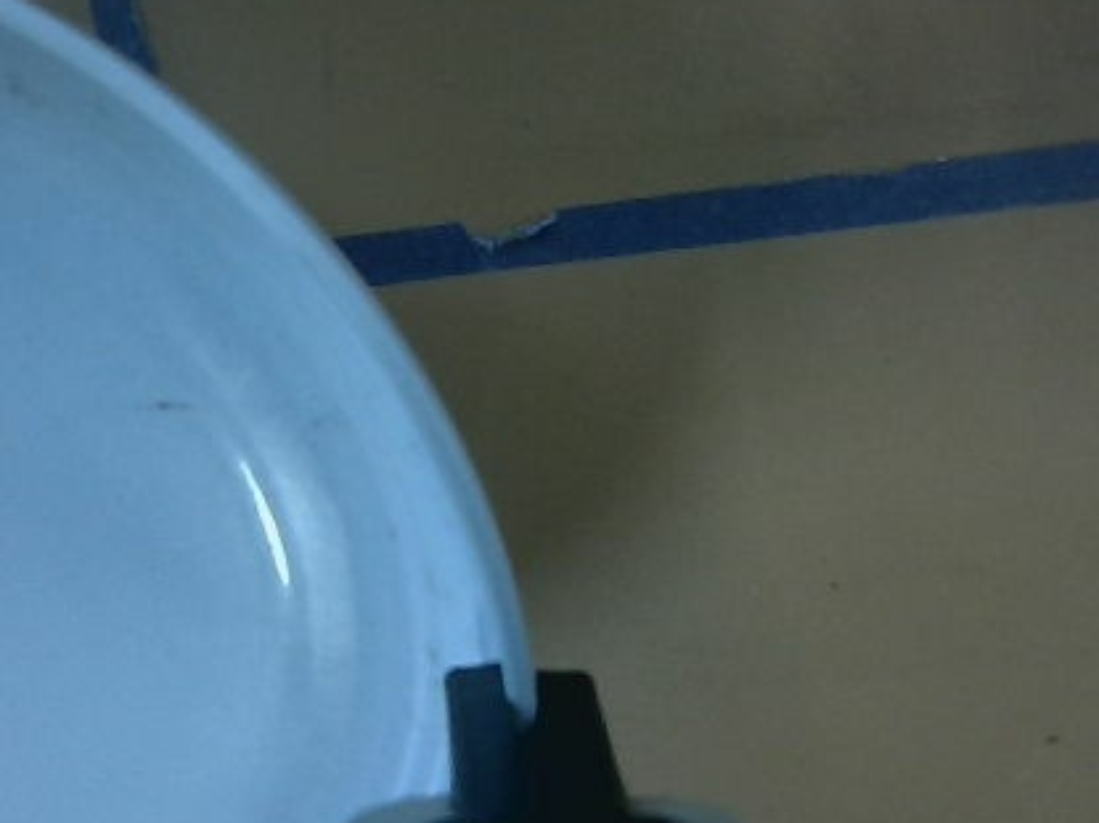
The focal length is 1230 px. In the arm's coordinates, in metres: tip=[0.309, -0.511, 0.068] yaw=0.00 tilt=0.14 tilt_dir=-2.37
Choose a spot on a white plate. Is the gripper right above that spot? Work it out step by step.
White plate: at (38, 549)
Spot straight below the gripper: (535, 534)
Offset right in the picture ≈ -0.070 m
Offset up in the picture ≈ 0.021 m
Picture right, in the arm's axes = (cos(yaw), sin(yaw)) = (cos(0.00), sin(0.00)) = (1.000, 0.000)
Picture up, in the arm's axes = (-sin(yaw), cos(yaw)) = (0.000, 1.000)
Move = offset right * picture right + offset up * picture up = -0.070 * (1.000, 0.000) + 0.021 * (0.000, 1.000) = (-0.070, 0.021) m
Target = tip + move = (0.309, -0.511) + (-0.070, 0.021) = (0.239, -0.490) m
Length of the move = sqrt((-0.070)^2 + 0.021^2) = 0.073 m
Lined up (within 0.02 m)? 0.073 >= 0.02, so no
